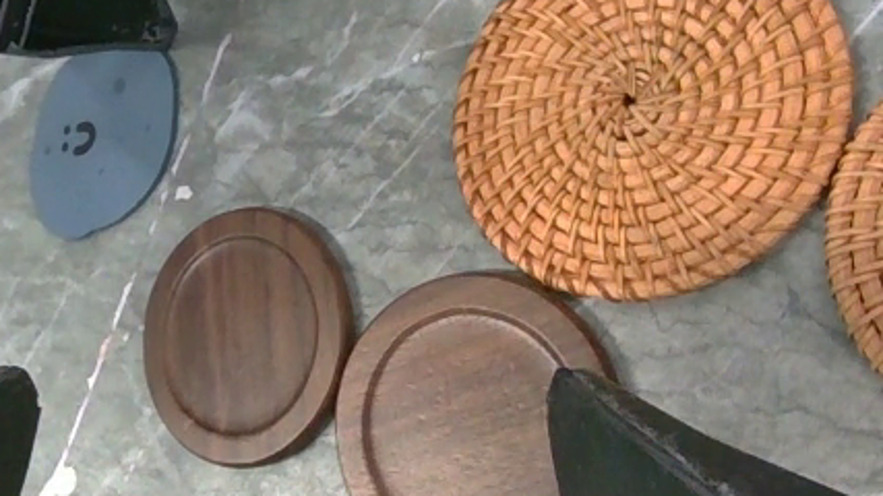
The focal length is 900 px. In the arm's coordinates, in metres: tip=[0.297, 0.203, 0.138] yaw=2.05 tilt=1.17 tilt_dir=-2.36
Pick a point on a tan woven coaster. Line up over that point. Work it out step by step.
Tan woven coaster: at (652, 112)
Where the gripper would land: (556, 417)
Offset right in the image ≈ 0.033 m
Offset up in the image ≈ 0.081 m
Image right, in the arm's axes = (cos(yaw), sin(yaw)) = (cos(2.05), sin(2.05)) = (-0.461, 0.887)
Image up, in the arm's axes = (-sin(yaw), cos(yaw)) = (-0.887, -0.461)
Move = offset right × image right + offset up × image up = 0.033 × (-0.461, 0.887) + 0.081 × (-0.887, -0.461) = (-0.087, -0.008) m
New position = tip + move = (0.297, 0.203) + (-0.087, -0.008) = (0.210, 0.195) m
Length of the move = √((-0.087)² + (-0.008)²) = 0.087 m
Lined up before the move (within 0.02 m)? 0.087 ≥ 0.02, so no
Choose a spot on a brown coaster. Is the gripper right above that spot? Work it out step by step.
Brown coaster: at (251, 325)
Where the gripper would land: (556, 417)
Offset right in the image ≈ -0.104 m
Offset up in the image ≈ 0.034 m
Image right, in the arm's axes = (cos(yaw), sin(yaw)) = (cos(2.05), sin(2.05)) = (-0.461, 0.887)
Image up, in the arm's axes = (-sin(yaw), cos(yaw)) = (-0.887, -0.461)
Move = offset right × image right + offset up × image up = -0.104 × (-0.461, 0.887) + 0.034 × (-0.887, -0.461) = (0.018, -0.108) m
New position = tip + move = (0.297, 0.203) + (0.018, -0.108) = (0.315, 0.095) m
Length of the move = √(0.018² + (-0.108)²) = 0.109 m
Lined up (within 0.02 m)? 0.109 ≥ 0.02, so no
